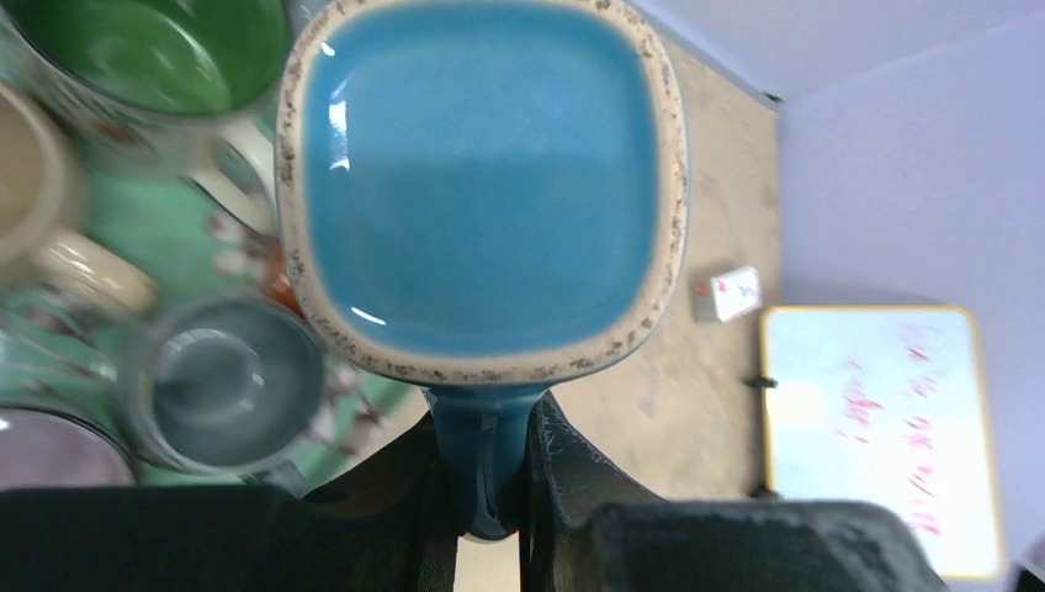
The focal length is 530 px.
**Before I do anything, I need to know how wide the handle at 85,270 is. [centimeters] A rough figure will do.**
My estimate is 2 centimeters.

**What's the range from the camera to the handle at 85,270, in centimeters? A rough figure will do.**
Roughly 22 centimeters from the viewpoint.

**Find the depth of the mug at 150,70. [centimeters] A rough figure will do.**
Depth: 24 centimeters.

